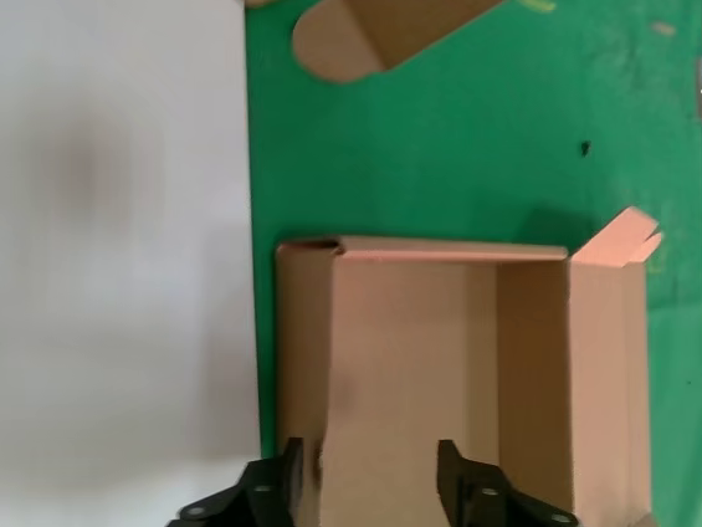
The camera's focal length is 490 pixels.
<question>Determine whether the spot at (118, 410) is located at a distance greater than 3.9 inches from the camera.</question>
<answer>yes</answer>
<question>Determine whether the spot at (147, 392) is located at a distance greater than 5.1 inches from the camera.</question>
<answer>yes</answer>
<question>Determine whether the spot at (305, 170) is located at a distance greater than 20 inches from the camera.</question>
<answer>no</answer>
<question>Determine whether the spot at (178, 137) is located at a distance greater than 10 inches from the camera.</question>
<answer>no</answer>
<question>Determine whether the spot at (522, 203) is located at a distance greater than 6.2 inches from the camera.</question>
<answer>yes</answer>
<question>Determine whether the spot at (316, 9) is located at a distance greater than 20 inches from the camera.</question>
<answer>no</answer>
